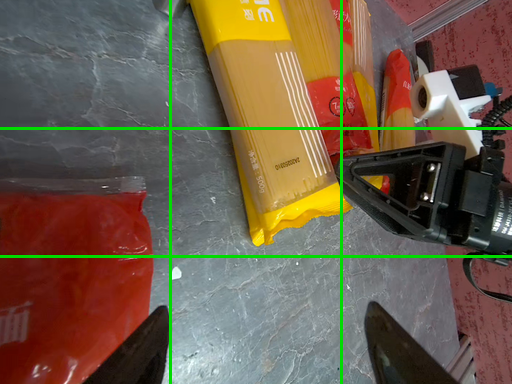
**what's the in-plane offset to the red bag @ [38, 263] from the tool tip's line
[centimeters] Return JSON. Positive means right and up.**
{"right_cm": -9.7, "up_cm": 1.2}

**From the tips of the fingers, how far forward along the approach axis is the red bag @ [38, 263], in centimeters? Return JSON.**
{"answer_cm": 1.7}

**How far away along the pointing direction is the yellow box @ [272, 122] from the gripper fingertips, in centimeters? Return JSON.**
{"answer_cm": 13.7}

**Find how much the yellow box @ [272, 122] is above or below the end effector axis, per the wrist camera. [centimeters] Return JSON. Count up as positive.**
{"up_cm": 3.8}

